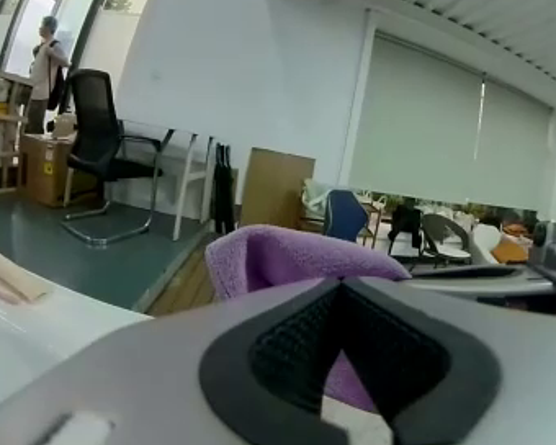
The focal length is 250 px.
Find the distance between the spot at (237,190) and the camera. 2.31 metres
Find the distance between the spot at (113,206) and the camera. 2.02 metres
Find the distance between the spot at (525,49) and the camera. 1.54 metres
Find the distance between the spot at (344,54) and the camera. 1.96 metres
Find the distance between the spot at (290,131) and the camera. 2.17 metres
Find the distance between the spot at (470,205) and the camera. 2.58 metres
